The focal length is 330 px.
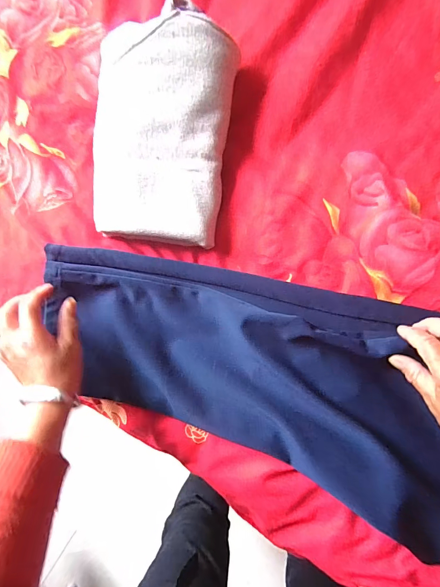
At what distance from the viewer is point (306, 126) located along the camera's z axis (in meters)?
0.423

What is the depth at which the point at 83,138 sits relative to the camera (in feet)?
1.461

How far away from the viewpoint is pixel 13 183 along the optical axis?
0.448 metres

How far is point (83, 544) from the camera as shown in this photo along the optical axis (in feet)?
3.262

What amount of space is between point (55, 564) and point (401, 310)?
1.195 m

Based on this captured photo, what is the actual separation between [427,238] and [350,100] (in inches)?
7.55

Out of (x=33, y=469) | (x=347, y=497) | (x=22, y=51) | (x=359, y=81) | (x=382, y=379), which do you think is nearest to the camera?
(x=33, y=469)

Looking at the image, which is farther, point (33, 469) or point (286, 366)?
point (286, 366)

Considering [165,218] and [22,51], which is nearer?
[165,218]

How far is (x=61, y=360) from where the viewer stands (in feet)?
1.130

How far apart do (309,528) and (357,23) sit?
600 mm

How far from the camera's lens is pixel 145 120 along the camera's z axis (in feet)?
1.283

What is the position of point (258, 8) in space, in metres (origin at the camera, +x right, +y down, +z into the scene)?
(0.049, -0.362, 0.442)

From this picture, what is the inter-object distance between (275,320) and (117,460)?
990mm

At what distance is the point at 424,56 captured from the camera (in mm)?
410

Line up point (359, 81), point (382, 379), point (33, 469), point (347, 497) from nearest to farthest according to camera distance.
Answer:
1. point (33, 469)
2. point (347, 497)
3. point (382, 379)
4. point (359, 81)

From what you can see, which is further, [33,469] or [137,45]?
[137,45]

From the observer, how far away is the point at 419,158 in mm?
400

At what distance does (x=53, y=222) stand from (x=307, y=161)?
33.0 cm

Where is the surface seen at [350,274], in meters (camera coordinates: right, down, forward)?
(0.154, -0.021, 0.396)

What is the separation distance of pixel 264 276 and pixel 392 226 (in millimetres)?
155

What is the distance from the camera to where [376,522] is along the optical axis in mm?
316

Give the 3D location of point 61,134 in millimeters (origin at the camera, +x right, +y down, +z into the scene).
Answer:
(-205, -204, 442)
